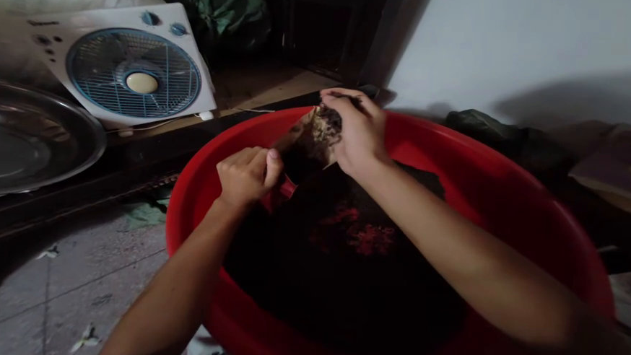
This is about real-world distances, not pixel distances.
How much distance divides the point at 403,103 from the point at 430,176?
73.3cm

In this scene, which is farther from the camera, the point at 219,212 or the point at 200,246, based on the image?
the point at 219,212

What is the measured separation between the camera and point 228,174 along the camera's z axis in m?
0.28

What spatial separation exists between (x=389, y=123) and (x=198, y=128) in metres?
0.56

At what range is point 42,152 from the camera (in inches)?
17.18

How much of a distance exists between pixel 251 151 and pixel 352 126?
0.435 feet

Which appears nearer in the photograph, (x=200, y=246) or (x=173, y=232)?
(x=200, y=246)

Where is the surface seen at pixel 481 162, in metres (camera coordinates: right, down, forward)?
(0.334, -0.049, 0.547)

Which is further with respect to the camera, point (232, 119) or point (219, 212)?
point (232, 119)

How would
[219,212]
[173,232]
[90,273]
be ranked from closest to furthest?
[219,212], [173,232], [90,273]

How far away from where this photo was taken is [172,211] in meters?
0.34

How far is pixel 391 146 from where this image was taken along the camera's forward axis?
0.65 metres

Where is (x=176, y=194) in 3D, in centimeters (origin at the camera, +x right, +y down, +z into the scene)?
(-23.6, 4.1, 36.1)

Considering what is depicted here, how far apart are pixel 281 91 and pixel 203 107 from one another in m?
0.33

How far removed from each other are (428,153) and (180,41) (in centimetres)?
68.9

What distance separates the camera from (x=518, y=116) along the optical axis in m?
0.95

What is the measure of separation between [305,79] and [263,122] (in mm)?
582

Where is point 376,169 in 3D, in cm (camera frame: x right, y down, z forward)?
(6.2, -1.3, 25.9)

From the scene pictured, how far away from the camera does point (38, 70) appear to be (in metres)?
0.41

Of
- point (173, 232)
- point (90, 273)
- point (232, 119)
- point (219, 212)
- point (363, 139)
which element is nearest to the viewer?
point (363, 139)

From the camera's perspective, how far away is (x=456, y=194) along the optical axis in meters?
0.61

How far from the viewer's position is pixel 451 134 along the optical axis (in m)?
0.56

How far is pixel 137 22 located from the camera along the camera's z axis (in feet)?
1.16
